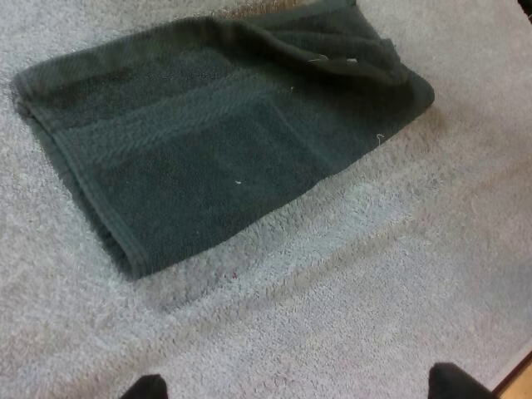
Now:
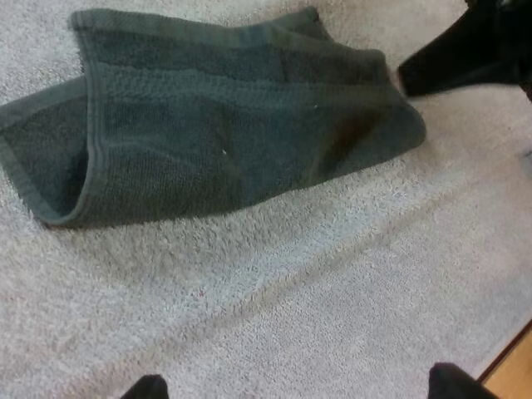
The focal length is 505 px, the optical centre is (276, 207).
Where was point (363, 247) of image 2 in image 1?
[397, 234]
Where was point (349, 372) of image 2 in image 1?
[381, 359]
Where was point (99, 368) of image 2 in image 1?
[135, 345]
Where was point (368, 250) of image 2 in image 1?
[402, 237]
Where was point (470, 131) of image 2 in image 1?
[510, 118]
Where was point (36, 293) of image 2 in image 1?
[76, 270]
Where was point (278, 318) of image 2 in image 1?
[310, 303]
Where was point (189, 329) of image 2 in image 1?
[223, 310]
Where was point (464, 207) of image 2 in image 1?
[502, 195]
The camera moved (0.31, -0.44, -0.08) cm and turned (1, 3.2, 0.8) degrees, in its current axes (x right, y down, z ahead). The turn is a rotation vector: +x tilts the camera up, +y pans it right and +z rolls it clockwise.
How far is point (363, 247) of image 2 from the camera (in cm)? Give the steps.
In image 1: (397, 234)
Lens distortion: small
Without the rotation = (397, 234) rotated by (-1, -3.2, -0.8) degrees = (368, 241)
Parallax in y = 241 - 247 = -6 px, too small to triangulate
Estimated depth ≈ 37.0 cm
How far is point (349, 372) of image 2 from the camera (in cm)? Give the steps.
In image 1: (381, 359)
Lens distortion: small
Without the rotation = (381, 359) rotated by (-1, -3.2, -0.8) degrees = (355, 366)
Parallax in x = 355 - 349 = 6 px, too small to triangulate
Estimated depth ≈ 32.9 cm
